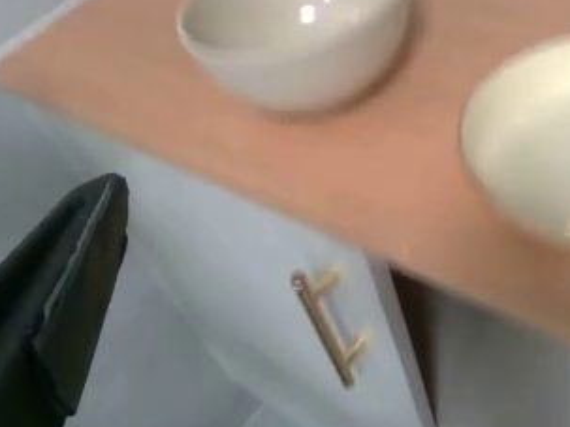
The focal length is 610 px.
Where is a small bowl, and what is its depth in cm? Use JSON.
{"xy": [292, 21], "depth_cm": 43.2}
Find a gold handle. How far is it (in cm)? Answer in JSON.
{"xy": [309, 292], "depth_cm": 41.0}
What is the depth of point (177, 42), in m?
0.474
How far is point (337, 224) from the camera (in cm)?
30.4
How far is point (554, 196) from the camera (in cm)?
28.6
